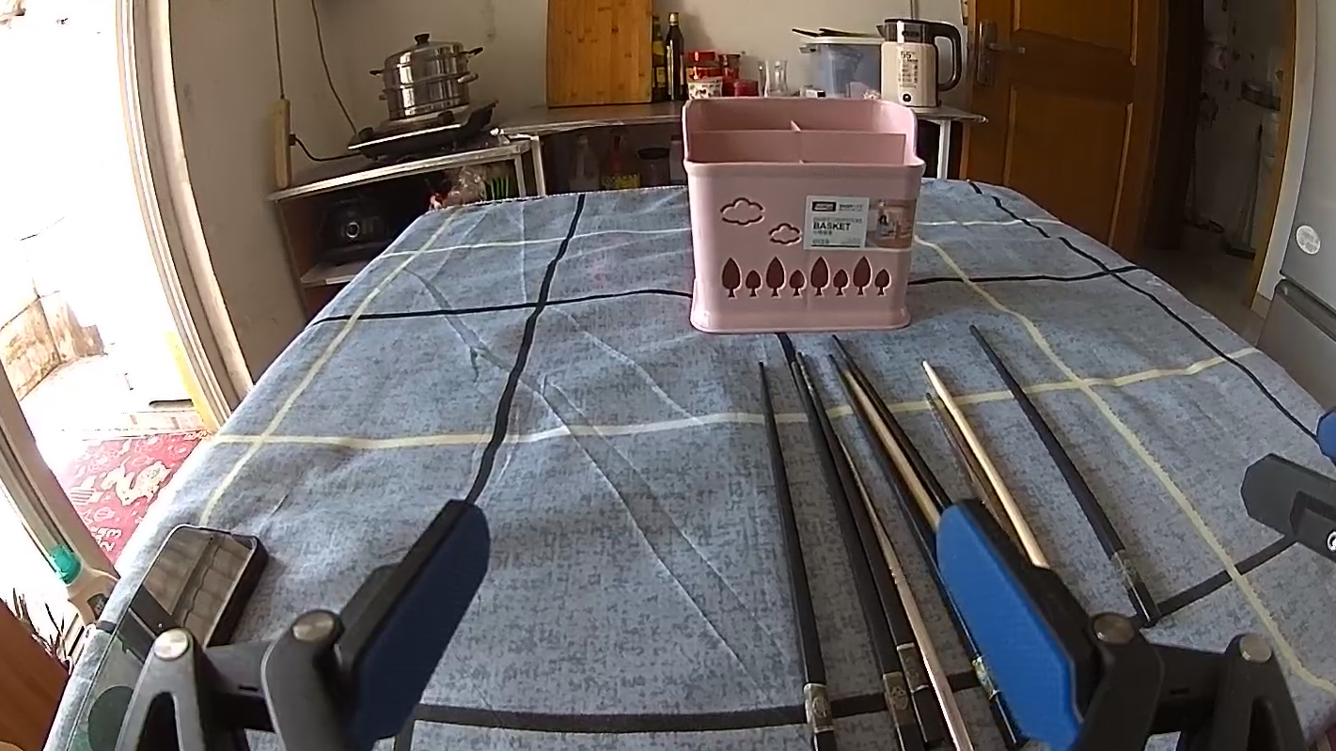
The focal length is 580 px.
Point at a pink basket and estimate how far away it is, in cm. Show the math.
Position in the image: (799, 242)
Edge pixels: (690, 217), (917, 209)
Size in pixels = sqrt((917 - 690)**2 + (217 - 209)**2) = 227 px
Real size ~ 14.1 cm
Distance from the camera = focal length * real size / size in pixels = 580 * 14.1 / 227 = 36.0 cm
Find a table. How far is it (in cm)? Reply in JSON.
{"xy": [529, 448], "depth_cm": 27.0}
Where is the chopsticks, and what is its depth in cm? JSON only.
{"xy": [868, 542], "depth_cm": 21.4}
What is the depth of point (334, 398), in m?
0.310
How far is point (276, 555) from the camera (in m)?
0.198
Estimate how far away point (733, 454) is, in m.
0.266
